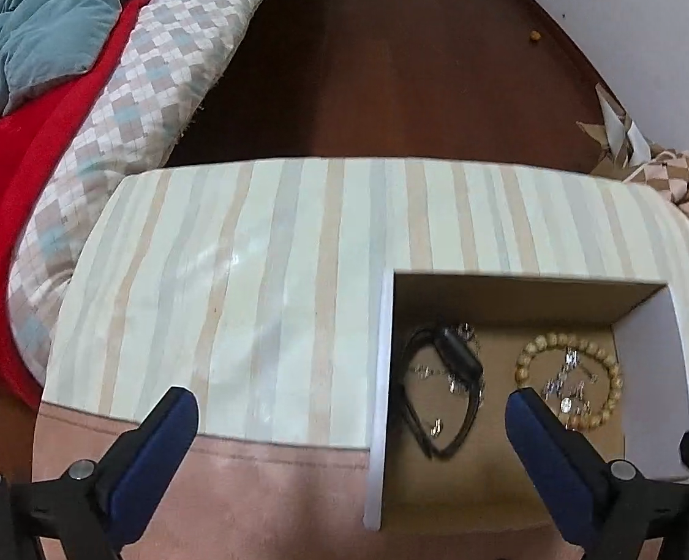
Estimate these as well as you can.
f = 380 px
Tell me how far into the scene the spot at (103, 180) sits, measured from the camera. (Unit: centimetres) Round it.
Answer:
32
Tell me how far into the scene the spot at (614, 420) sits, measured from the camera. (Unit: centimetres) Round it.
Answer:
19
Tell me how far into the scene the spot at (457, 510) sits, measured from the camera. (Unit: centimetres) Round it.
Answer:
17
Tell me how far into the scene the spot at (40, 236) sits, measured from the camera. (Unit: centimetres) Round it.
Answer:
26
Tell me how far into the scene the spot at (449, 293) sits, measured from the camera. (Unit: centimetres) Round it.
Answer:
19
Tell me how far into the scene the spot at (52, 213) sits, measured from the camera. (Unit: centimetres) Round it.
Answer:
27
